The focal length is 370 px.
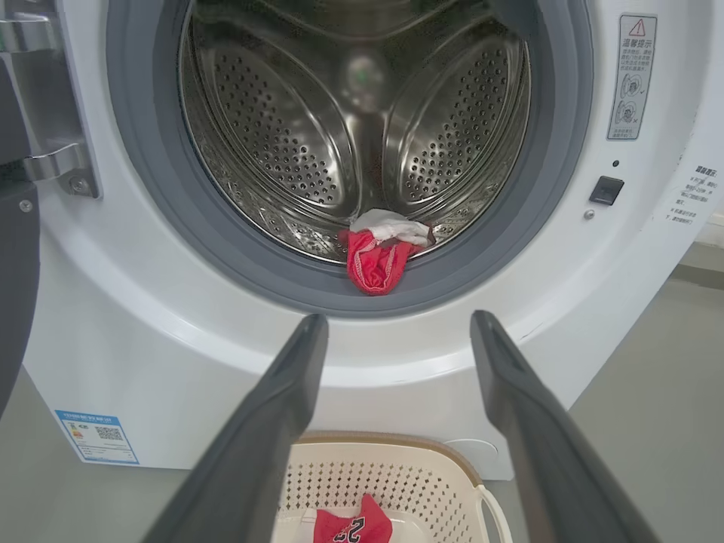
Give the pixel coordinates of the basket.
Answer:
(399, 476)

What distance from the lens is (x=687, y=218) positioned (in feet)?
0.943

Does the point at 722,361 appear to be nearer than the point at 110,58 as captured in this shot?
No

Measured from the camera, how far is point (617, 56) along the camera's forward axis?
24.3 cm

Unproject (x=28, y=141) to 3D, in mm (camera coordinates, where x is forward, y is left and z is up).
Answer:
(249, 211, 83)

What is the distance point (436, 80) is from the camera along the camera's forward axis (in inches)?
22.34

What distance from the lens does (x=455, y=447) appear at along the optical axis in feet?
1.546

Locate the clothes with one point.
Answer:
(354,526)

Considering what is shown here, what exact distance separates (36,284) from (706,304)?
5.682 feet

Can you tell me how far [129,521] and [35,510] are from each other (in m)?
0.119

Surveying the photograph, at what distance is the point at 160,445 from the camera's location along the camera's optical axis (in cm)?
46.5

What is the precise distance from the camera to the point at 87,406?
422 millimetres

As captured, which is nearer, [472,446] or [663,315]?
[472,446]

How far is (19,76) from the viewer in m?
0.236

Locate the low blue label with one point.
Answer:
(96,437)

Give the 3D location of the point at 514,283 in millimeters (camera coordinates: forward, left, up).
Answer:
(350, -151, -13)

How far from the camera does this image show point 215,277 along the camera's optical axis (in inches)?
13.82

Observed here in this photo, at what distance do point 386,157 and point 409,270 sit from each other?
12.46 inches

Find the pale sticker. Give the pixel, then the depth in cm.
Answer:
[633, 75], 24.8 cm

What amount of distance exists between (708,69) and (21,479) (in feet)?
2.790

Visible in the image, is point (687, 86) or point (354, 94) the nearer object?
point (687, 86)
